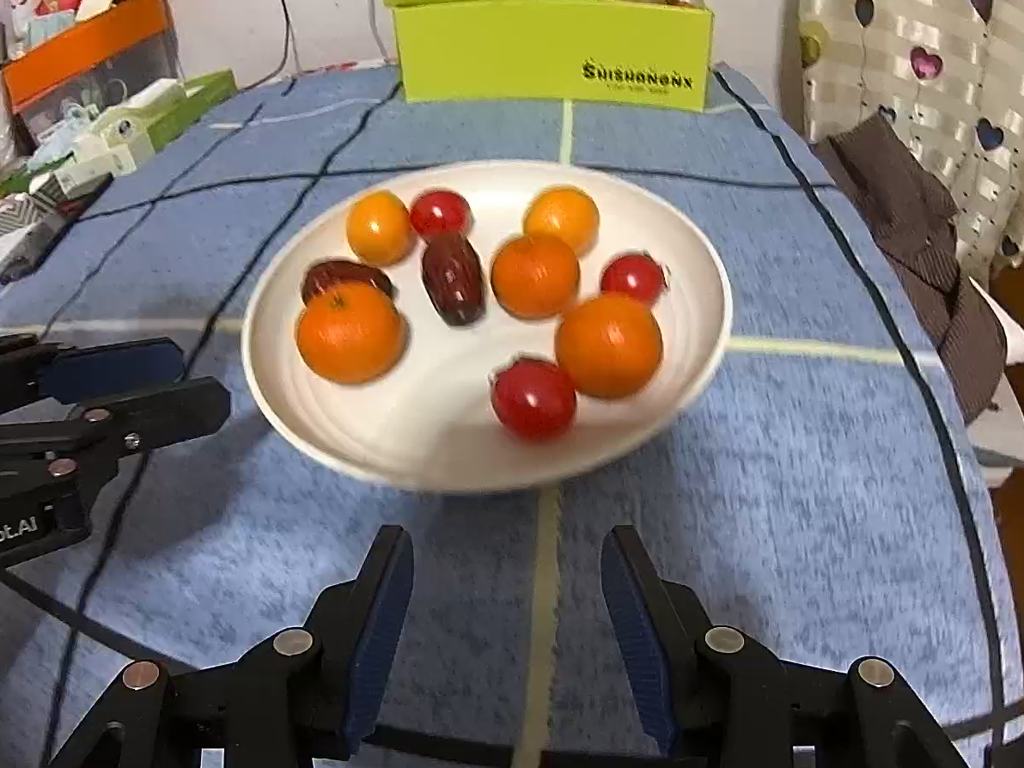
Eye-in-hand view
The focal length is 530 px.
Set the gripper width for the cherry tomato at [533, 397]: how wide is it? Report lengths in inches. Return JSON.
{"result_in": 1.1}

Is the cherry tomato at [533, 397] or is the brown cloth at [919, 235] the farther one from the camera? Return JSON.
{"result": "brown cloth"}

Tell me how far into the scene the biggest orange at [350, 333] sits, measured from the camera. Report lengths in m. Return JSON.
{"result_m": 0.178}

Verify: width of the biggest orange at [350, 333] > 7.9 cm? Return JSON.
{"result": false}

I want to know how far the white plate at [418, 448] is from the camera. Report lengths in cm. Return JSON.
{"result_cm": 17.8}

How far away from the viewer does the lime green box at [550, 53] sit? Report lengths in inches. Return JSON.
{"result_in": 14.5}

